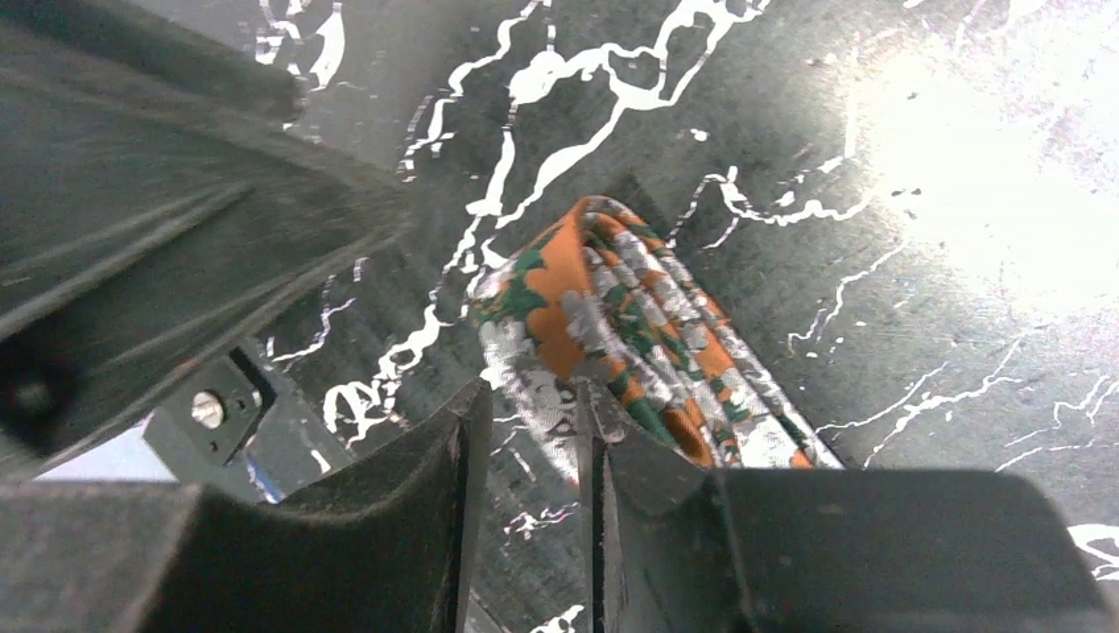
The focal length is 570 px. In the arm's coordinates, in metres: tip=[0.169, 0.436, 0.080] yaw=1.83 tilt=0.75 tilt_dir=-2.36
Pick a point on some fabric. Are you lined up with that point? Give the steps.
Fabric: pixel (595, 300)
Where the gripper would land, going straight down: (545, 379)
Error right in the image ≈ 0.014 m
Error up in the image ≈ 0.023 m
Image right, in the arm's axes = (cos(yaw), sin(yaw)) = (cos(1.83), sin(1.83)) = (-0.256, 0.967)
Image up, in the arm's axes = (-sin(yaw), cos(yaw)) = (-0.967, -0.256)
Move = error right * image right + error up * image up = 0.014 * (-0.256, 0.967) + 0.023 * (-0.967, -0.256) = (-0.026, 0.008) m
Goal = tip + move = (0.169, 0.436) + (-0.026, 0.008) = (0.143, 0.444) m
Length of the move = sqrt((-0.026)^2 + 0.008^2) = 0.027 m
Lined up (within 0.02 m)? 0.027 >= 0.02, so no
